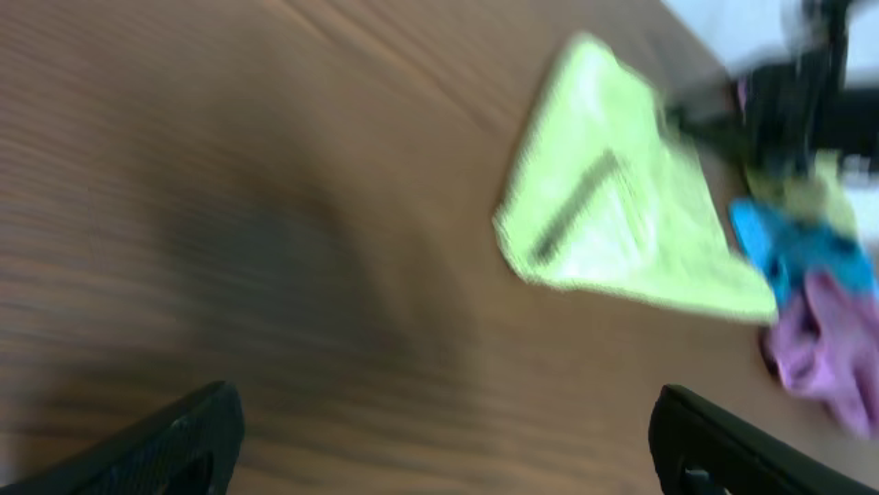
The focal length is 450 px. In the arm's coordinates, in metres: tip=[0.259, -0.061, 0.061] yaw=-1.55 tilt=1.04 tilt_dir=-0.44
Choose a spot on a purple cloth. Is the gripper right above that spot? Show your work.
Purple cloth: at (822, 338)
Going straight down, the gripper lands at: (307, 420)
Offset right in the picture: about 0.440 m
Offset up in the picture: about 0.083 m
Picture right, in the arm's axes = (cos(yaw), sin(yaw)) = (cos(-1.55), sin(-1.55)) = (0.021, -1.000)
Picture up, in the arm's axes = (-sin(yaw), cos(yaw)) = (1.000, 0.021)
Move = offset right * picture right + offset up * picture up = 0.440 * (0.021, -1.000) + 0.083 * (1.000, 0.021) = (0.092, -0.438) m
Goal = tip + move = (0.259, -0.061) + (0.092, -0.438) = (0.351, -0.499) m
Length of the move = sqrt(0.092^2 + (-0.438)^2) = 0.448 m
Lined up (within 0.02 m)? 0.448 >= 0.02, so no
